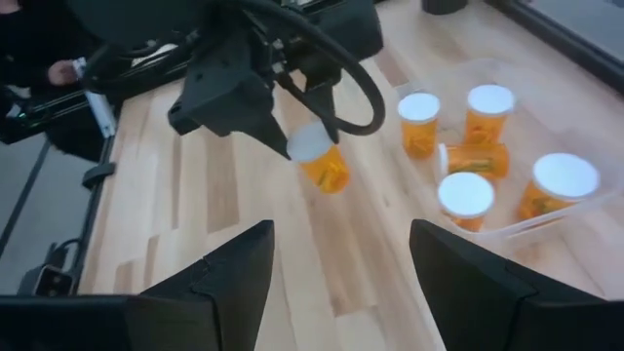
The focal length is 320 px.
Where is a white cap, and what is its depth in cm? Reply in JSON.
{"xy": [464, 189], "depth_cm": 28.0}
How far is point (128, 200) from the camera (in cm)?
48.6
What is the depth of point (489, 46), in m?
0.48
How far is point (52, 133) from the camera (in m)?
0.69
